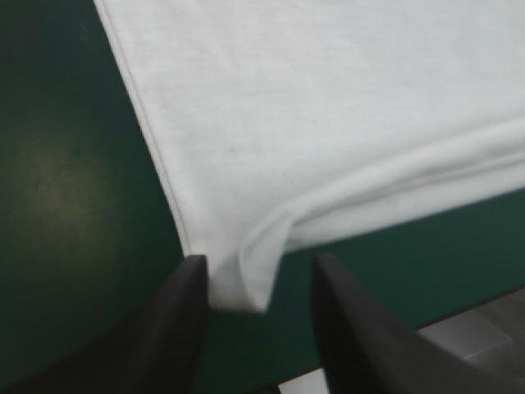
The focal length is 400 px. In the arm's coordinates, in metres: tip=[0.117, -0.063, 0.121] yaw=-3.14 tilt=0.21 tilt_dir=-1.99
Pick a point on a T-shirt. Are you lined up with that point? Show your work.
T-shirt: pixel (312, 107)
Where the gripper would land: (254, 240)
Error right in the image: about 0.025 m
Error up in the image: about 0.051 m
Image right, in the arm's axes = (cos(yaw), sin(yaw)) = (cos(-3.14), sin(-3.14)) = (-1.000, -0.002)
Image up, in the arm's axes = (-sin(yaw), cos(yaw)) = (0.002, -1.000)
Move = error right * image right + error up * image up = 0.025 * (-1.000, -0.002) + 0.051 * (0.002, -1.000) = (-0.025, -0.051) m
New position = tip + move = (0.117, -0.063) + (-0.025, -0.051) = (0.092, -0.114) m
Length of the move = sqrt((-0.025)^2 + (-0.051)^2) = 0.057 m
Lined up (within 0.02 m)? 0.057 >= 0.02, so no
